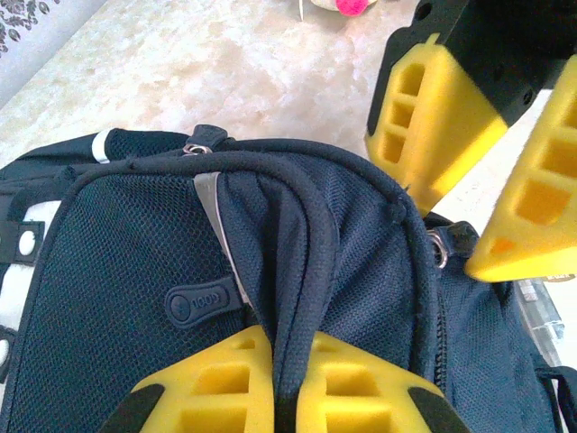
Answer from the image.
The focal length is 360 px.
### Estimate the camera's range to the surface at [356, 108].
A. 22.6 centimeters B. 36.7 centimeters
B.

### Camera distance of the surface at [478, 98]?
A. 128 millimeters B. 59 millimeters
A.

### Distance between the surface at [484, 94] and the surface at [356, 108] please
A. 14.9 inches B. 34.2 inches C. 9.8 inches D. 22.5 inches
C.

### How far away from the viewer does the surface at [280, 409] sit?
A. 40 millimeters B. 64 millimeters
B.

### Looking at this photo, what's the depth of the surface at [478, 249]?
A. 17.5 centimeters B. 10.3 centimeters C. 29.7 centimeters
B.

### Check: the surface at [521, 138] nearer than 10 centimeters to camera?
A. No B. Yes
A.

